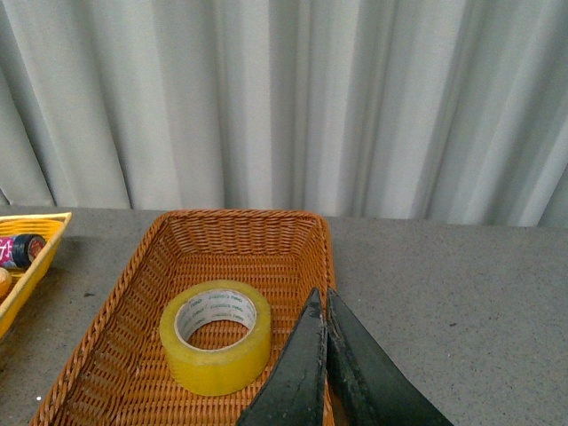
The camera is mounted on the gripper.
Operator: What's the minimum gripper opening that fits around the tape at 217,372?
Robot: 0.103 m
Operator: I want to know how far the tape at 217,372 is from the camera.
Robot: 0.317 m
